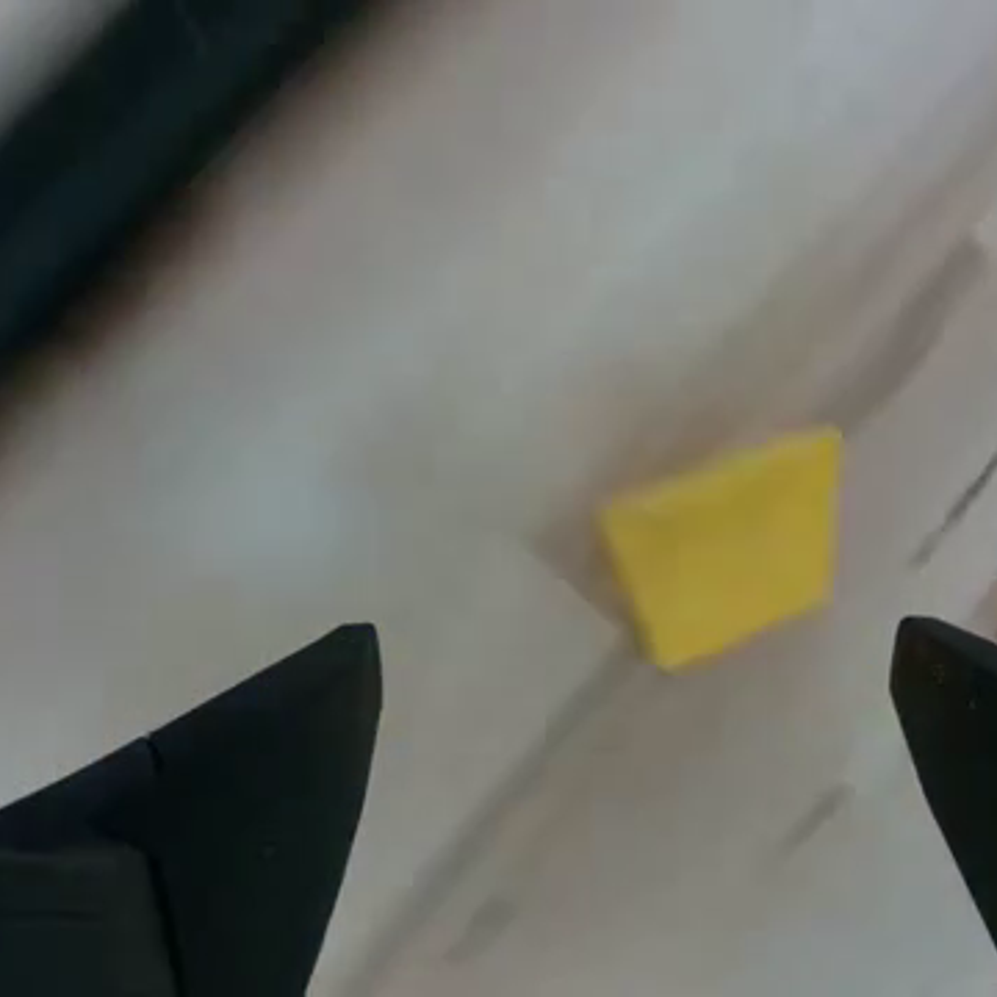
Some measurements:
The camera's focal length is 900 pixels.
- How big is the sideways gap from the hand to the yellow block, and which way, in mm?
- right: 14 mm
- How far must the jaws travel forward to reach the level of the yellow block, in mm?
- 24 mm
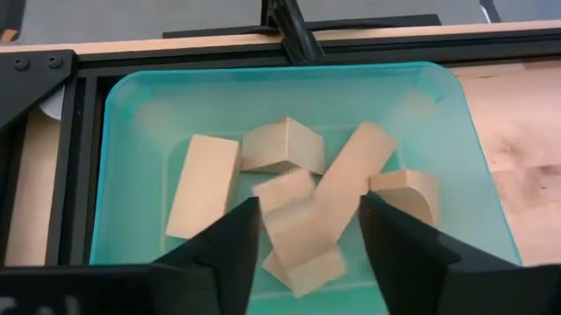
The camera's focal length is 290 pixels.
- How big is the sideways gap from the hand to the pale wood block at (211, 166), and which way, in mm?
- left: 53 mm
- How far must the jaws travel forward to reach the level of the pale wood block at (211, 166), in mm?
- 60 mm
